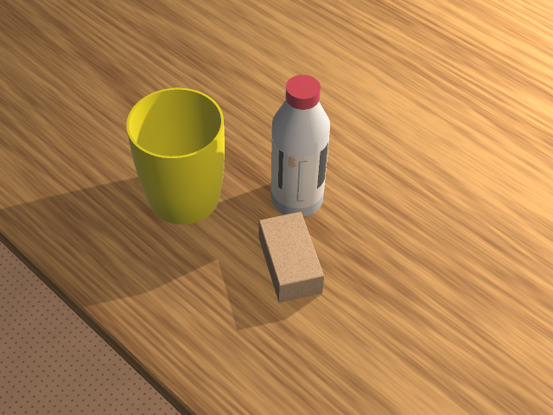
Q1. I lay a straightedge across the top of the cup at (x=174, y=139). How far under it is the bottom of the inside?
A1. approximately 4.1 inches

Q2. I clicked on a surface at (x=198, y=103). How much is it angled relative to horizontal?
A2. approximately 90 degrees

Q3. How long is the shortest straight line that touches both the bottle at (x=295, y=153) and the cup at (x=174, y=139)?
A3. approximately 1.7 inches

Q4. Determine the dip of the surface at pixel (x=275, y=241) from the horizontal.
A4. approximately 0 degrees

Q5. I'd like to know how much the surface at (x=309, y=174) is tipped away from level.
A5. approximately 90 degrees

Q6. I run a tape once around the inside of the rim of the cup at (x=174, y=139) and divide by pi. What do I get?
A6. approximately 3.3 inches

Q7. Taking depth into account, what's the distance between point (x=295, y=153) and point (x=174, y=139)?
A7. approximately 5.7 inches

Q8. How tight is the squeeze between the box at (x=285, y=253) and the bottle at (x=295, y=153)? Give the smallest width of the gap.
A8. approximately 0.6 inches

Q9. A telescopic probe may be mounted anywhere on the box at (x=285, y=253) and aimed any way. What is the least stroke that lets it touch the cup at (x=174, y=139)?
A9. approximately 2.0 inches

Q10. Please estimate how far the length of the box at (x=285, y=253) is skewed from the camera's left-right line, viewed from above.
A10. approximately 75 degrees

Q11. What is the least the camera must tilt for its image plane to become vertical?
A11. approximately 52 degrees

